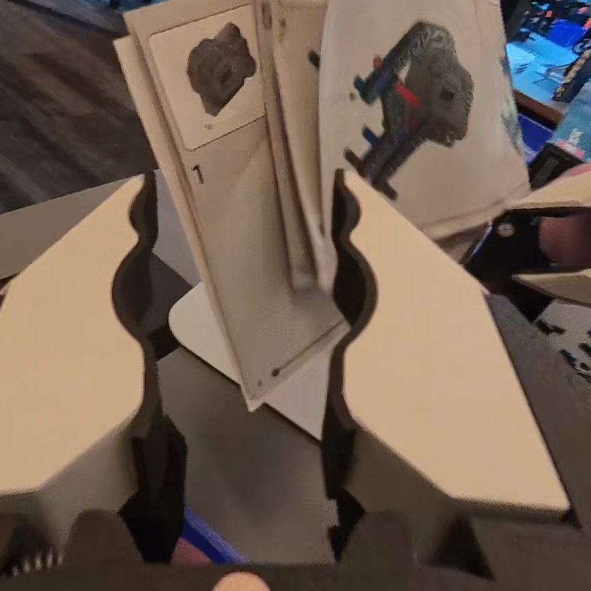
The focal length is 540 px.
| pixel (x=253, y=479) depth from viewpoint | 33 cm |
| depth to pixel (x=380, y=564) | 6 cm |
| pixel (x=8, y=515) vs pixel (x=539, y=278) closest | Pixel (x=8, y=515) |
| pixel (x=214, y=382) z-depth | 37 cm |
